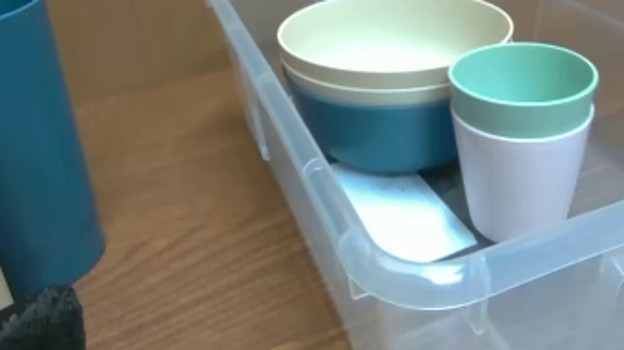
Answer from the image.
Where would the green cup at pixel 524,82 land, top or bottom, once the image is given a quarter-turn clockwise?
bottom
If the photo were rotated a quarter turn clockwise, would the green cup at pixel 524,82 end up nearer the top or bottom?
bottom
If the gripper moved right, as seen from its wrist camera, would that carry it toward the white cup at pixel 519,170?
yes
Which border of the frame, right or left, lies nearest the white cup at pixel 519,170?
right
